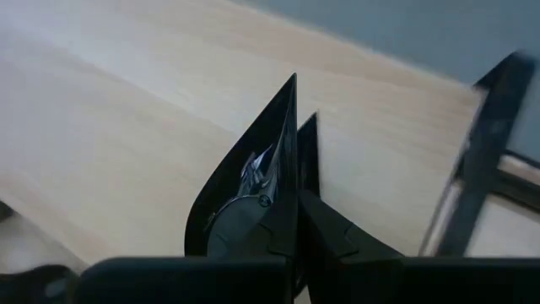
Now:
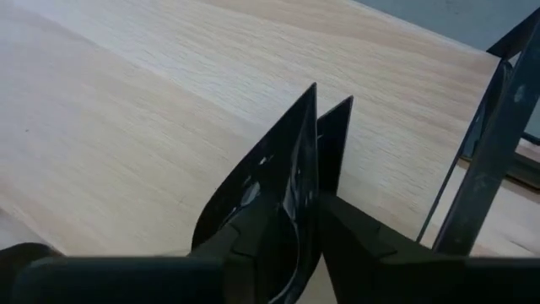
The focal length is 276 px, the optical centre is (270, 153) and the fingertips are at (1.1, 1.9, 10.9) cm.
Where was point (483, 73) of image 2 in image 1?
[468, 104]
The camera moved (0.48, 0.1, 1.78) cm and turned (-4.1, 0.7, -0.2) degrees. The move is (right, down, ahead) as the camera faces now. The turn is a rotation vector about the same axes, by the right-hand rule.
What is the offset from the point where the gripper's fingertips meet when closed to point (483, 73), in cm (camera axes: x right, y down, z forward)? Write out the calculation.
In image 1: (468, 104)
Lens distortion: small
Without the rotation = (468, 104) rotated by (4.1, -0.7, 0.2) degrees = (466, 85)
Parallax in x = 466 − 483 = -17 px
Pixels from centre = 466 − 270 = 196 px
Depth = (focal length × move right − pixels from centre × move ahead) ÷ parallax = (276 × 0.48 − 196 × 1.78) ÷ (-17) = (132.48 − 348.88) ÷ (-17) = -216.4 ÷ (-17) = 12.7 cm
Right of the camera ≈ 9.9 cm
Down from the camera ≈ -3.8 cm
From the fingertips = (right, down, depth) − fingertips = (9.9, -3.8, 12.7) − (1.1, 1.9, 10.9) = (8.8, -5.7, 1.8) cm
If I closed now, would that point be between the fingertips? no
